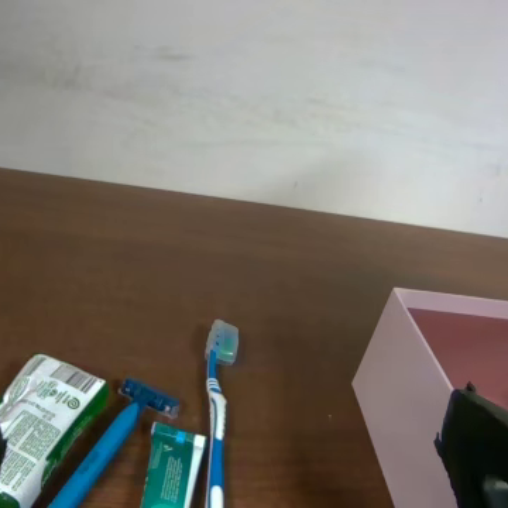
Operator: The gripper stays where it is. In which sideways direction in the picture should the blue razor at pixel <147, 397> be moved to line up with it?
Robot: right
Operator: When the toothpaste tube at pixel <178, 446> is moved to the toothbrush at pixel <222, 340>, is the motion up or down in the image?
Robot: up
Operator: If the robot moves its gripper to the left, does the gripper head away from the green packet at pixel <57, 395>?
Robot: nope
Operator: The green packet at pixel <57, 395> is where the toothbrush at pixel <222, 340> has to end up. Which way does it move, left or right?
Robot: left
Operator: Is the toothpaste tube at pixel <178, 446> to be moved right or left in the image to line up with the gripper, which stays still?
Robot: right
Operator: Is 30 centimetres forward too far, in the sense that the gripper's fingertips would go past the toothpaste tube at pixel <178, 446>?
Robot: yep
